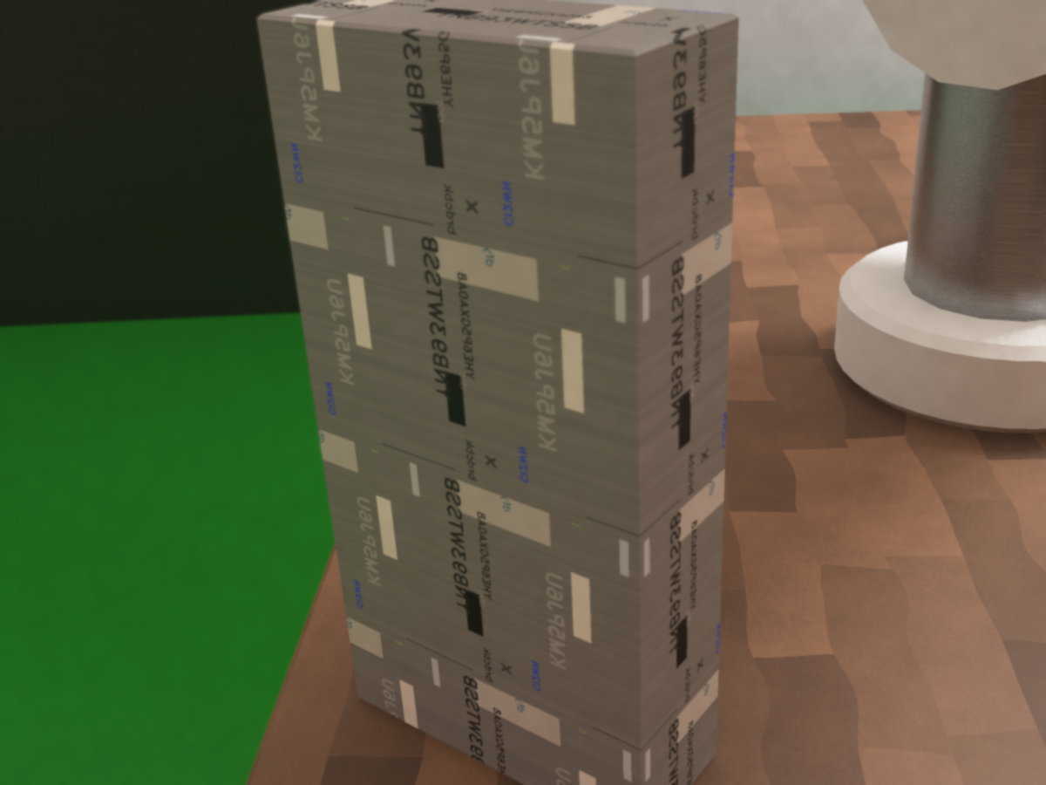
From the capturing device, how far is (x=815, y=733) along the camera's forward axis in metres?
0.304

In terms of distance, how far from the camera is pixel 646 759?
26.4 cm

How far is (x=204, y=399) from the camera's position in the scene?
2594 mm

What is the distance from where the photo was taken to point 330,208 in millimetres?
251

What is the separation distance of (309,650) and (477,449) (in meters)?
0.122

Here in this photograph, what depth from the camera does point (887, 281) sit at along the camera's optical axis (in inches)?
18.65

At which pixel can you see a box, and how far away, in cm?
(519, 363), 23.5 cm

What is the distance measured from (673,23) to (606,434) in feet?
0.251

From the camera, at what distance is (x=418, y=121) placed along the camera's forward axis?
0.742 feet

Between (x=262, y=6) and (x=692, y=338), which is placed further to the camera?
(x=262, y=6)

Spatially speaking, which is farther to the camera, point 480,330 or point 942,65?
point 942,65

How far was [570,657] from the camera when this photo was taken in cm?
26.2

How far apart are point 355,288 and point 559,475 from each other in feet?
0.199

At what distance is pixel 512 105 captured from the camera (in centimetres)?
21.1

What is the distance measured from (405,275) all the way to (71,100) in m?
2.777

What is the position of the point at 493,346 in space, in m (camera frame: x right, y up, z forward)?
(-0.006, 0.009, 0.238)

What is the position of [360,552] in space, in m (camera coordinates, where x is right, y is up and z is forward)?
(-0.040, -0.040, 0.296)

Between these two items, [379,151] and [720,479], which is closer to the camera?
[379,151]
